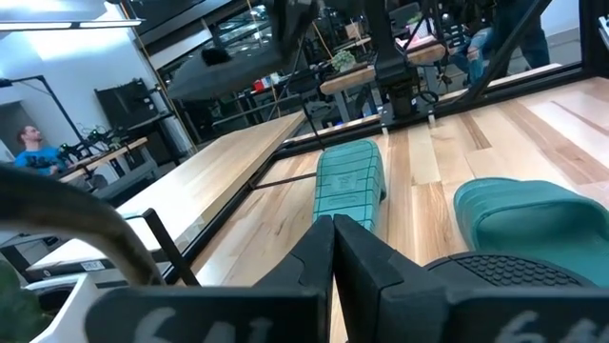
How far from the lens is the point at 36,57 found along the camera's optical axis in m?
3.340

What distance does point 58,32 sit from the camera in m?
3.510

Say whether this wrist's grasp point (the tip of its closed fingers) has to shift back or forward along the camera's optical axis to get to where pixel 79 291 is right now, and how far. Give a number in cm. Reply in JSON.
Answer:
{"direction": "forward", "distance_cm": 12.9}

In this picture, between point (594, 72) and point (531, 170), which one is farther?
point (594, 72)

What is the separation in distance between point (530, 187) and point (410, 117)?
45.8 cm

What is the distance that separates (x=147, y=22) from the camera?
4158 mm

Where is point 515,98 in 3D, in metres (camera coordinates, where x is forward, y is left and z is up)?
(0.651, -0.445, 0.162)

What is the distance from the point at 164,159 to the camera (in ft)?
12.884

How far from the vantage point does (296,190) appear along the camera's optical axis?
63.6 cm

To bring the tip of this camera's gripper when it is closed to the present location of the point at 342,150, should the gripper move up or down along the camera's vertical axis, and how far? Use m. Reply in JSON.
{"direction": "up", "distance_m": 0.060}

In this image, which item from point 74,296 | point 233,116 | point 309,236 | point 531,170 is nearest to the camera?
point 309,236

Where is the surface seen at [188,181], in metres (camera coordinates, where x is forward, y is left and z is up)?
(0.406, 0.156, -0.009)

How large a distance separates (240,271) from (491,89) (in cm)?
67.0

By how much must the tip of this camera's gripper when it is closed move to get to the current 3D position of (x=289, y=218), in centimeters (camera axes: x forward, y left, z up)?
(42.8, 4.0, -5.8)

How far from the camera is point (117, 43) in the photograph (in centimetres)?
396.0

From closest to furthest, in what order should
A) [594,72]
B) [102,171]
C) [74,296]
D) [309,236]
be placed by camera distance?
[309,236], [74,296], [594,72], [102,171]

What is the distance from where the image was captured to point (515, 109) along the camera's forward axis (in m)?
0.599

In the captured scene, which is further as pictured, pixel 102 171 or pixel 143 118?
pixel 143 118

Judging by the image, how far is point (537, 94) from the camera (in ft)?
2.043

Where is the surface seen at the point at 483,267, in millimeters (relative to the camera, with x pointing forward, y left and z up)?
(210, -121, -64)

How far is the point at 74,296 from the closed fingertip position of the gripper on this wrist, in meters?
0.234

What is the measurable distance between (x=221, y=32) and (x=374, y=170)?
14.952 feet

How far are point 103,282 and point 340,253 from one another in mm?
253

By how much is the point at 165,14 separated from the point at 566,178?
496.9 centimetres

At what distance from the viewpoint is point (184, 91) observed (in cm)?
46.5

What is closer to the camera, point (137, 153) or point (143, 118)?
point (137, 153)

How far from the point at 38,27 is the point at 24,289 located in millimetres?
4360
